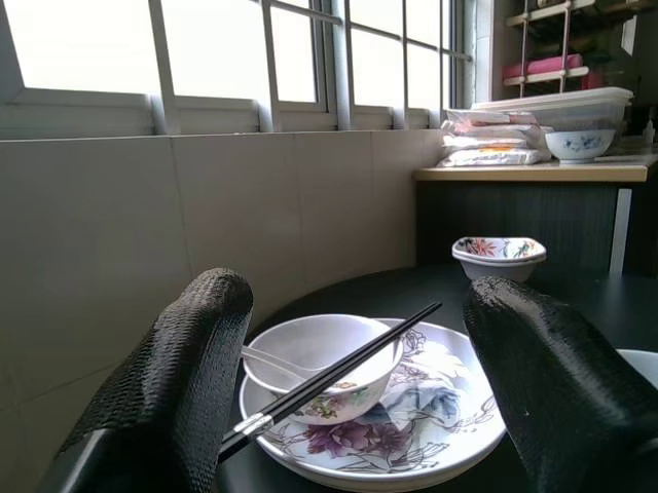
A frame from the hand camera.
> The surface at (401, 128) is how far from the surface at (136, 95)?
Approximately 59.1 cm
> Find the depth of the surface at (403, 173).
Approximately 85.3 cm
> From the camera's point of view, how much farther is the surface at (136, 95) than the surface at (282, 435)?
Approximately 19.7 cm
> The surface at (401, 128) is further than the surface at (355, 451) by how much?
Approximately 64.2 cm
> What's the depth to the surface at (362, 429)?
Approximately 32.7 cm
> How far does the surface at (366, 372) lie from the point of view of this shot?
Approximately 35.2 cm
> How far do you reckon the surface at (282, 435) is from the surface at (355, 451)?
Approximately 5.9 cm
